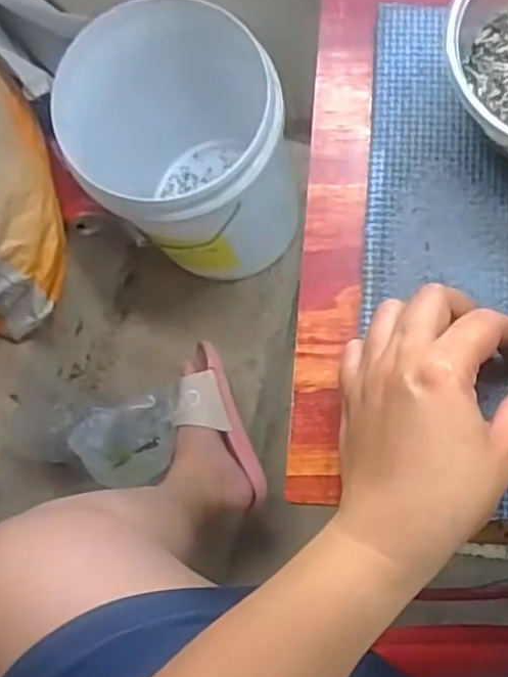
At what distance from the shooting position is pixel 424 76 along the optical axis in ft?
1.239

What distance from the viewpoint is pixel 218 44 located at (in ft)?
3.711

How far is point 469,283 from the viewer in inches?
13.12

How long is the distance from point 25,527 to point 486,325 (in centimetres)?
39.4

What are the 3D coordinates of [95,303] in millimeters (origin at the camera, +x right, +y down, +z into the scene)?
(-229, -37, 1122)

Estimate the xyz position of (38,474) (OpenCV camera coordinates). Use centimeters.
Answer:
(-29.0, 20.2, 98.1)

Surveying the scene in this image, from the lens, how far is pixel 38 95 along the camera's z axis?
93.0 cm

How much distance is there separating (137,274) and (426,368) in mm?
930

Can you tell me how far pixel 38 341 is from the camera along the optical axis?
0.987 m

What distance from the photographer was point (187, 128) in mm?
1166

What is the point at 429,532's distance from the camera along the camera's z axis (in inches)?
9.50

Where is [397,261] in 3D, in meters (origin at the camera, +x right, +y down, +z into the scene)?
(0.077, -0.037, 0.348)

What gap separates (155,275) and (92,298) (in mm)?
101

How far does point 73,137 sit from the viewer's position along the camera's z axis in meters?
0.991

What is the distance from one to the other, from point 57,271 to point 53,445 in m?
0.245

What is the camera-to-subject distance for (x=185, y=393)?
0.955 meters

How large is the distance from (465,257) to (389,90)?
104mm
